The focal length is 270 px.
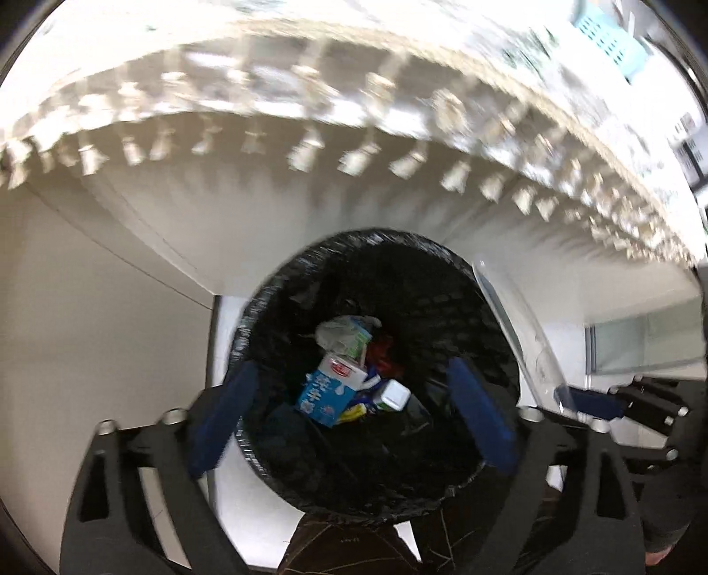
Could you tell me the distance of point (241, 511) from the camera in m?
0.637

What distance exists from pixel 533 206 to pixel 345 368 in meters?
0.310

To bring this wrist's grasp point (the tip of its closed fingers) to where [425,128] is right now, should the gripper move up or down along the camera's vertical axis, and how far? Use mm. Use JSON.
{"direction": "up", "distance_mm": 117}

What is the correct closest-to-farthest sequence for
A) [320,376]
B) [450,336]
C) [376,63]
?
[376,63] → [450,336] → [320,376]

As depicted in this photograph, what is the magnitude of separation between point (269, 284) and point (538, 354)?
0.216 m

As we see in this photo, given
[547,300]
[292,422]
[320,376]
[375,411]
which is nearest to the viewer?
[292,422]

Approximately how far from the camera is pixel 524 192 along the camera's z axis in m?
0.158

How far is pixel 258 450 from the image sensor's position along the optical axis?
188 mm

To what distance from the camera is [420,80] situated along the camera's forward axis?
8.7 centimetres

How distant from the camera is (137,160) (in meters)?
0.122

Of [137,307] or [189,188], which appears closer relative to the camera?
[189,188]

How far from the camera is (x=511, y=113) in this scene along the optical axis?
0.299 ft

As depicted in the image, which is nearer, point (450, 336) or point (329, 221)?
point (329, 221)

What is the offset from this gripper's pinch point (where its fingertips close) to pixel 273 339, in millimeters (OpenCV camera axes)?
(-71, 10, 109)

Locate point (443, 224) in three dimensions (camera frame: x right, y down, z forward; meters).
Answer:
(0.098, -0.070, 0.273)

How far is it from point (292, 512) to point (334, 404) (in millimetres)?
661

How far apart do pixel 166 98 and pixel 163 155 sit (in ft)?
0.161

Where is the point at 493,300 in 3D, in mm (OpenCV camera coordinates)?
(108, 7, 187)

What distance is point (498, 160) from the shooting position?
0.129 meters

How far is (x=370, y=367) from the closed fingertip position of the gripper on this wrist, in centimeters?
31.4

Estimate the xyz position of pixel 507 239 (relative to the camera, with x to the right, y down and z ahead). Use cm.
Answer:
(18.6, -6.2, 28.3)

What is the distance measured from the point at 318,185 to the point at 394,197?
6.8cm

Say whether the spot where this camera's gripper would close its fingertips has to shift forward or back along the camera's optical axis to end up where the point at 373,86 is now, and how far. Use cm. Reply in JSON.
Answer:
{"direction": "back", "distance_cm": 4.0}

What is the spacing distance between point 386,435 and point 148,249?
18.65 inches

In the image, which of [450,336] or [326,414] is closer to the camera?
[450,336]

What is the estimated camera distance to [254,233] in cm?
32.0

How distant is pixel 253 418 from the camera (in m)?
0.206
